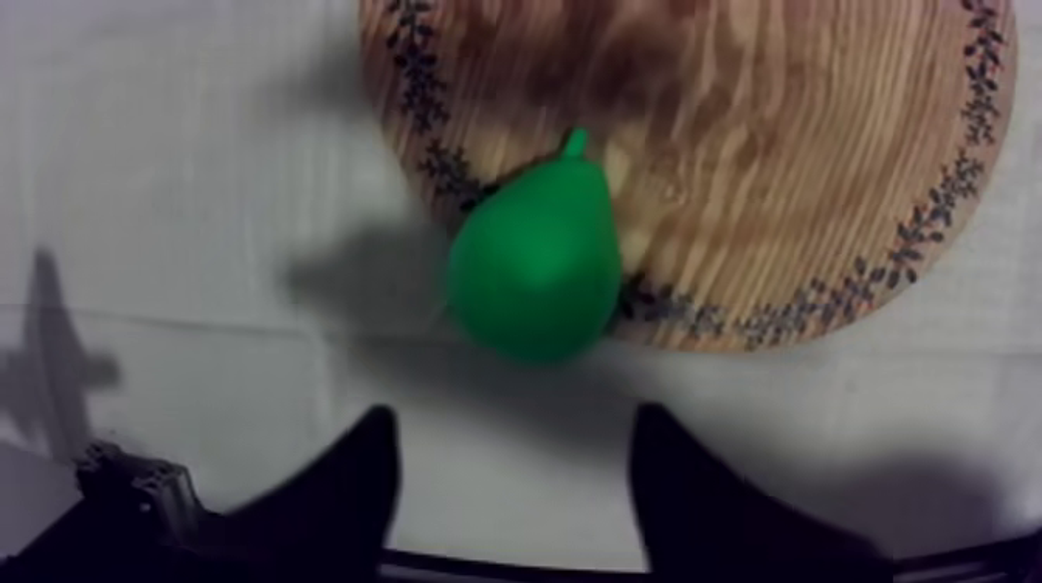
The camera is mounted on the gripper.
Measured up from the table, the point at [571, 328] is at 5.6 cm.
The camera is 26.0 cm above the table.
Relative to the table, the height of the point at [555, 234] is 5.8 cm.
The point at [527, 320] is 6.2 cm above the table.
